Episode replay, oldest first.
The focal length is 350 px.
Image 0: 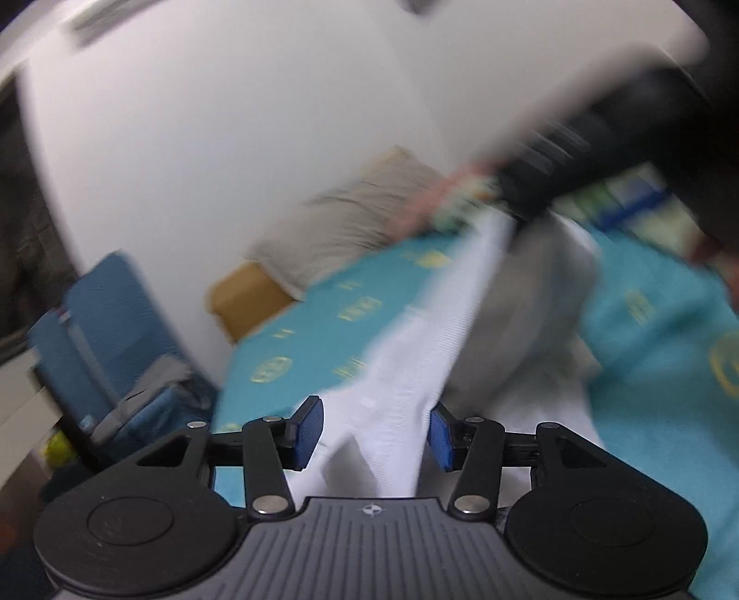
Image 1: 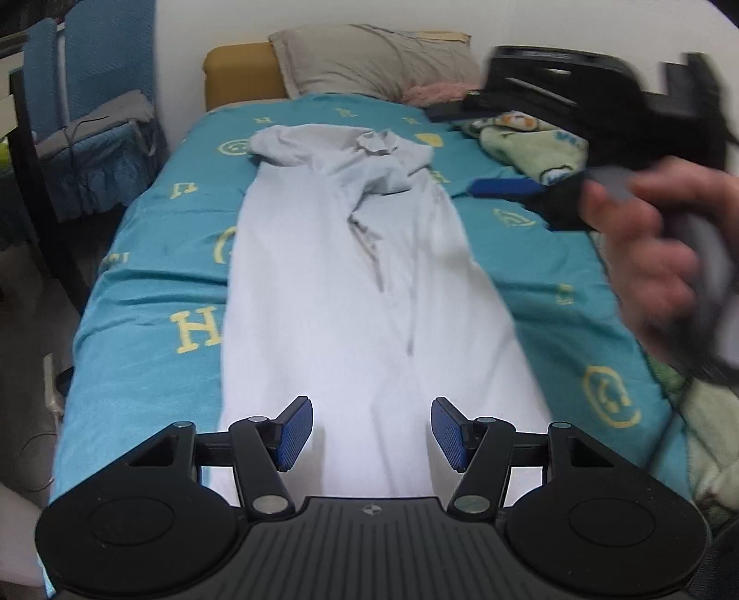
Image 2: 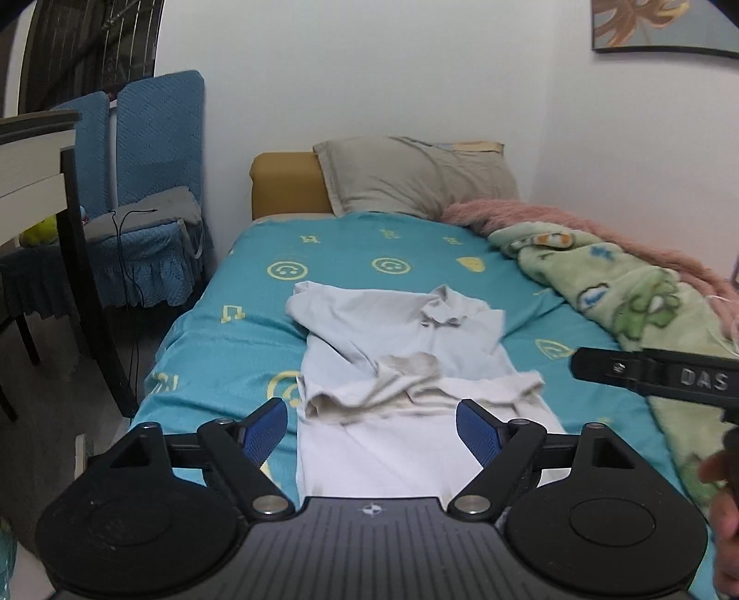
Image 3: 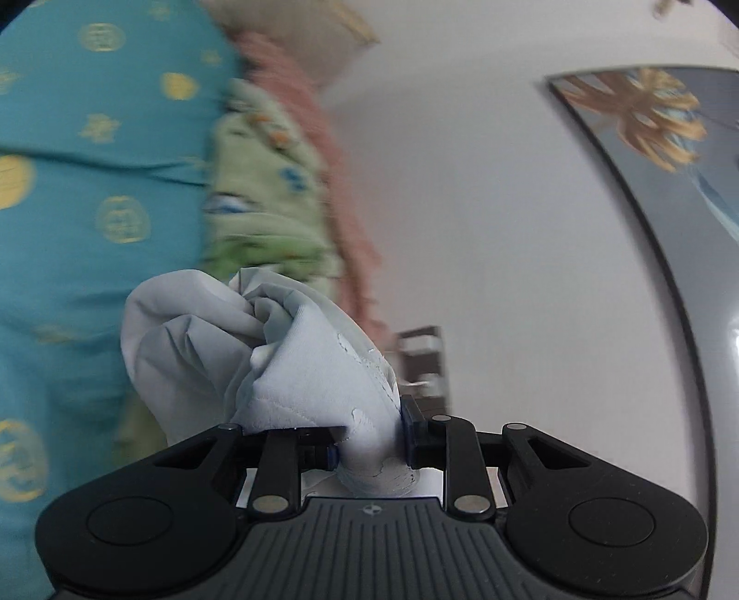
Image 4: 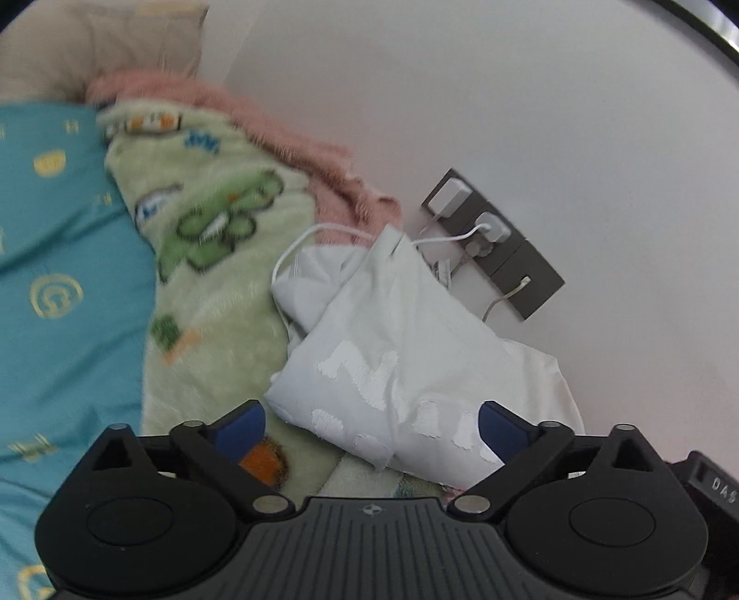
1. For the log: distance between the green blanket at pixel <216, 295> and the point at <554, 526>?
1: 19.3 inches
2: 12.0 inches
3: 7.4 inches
2
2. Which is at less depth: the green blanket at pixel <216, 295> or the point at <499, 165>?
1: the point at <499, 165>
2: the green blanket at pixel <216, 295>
2
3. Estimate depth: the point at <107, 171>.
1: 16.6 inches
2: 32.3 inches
1
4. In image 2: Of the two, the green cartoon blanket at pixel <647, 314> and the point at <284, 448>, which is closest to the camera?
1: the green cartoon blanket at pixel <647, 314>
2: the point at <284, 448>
2
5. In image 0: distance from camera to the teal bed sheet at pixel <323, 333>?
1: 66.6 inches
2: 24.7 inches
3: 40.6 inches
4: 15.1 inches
2
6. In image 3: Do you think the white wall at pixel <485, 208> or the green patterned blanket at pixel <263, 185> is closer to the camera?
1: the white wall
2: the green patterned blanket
2
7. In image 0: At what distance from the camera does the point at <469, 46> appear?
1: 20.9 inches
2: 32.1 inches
2
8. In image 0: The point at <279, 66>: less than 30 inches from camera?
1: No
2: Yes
1
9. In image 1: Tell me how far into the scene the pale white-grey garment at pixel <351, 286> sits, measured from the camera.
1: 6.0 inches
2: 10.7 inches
2
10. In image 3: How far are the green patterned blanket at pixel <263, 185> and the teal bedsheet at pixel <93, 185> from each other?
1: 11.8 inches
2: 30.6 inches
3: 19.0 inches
1
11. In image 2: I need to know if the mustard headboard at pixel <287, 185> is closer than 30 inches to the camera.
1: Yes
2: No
2
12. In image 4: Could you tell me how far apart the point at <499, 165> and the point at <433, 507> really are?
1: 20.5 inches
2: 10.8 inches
1
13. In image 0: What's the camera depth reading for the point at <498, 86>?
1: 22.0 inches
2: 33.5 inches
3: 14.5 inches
2
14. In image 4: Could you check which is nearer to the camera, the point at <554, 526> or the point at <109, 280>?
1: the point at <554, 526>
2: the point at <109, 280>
1
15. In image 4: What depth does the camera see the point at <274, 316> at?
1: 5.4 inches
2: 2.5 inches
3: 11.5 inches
3
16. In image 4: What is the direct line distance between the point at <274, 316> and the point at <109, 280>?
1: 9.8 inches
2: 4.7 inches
1
